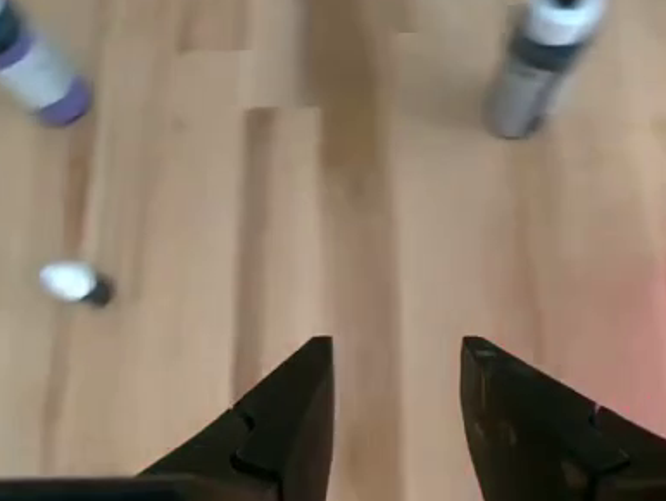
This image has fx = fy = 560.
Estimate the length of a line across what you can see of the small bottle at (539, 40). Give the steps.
Actual span ≈ 3.1 cm
Opposite edges: (513, 28), (576, 59)
Span in pixels = √((576 - 513)² + (59 - 28)²) = 70 px
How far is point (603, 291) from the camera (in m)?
0.29
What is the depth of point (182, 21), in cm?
34.6
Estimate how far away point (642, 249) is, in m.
0.29
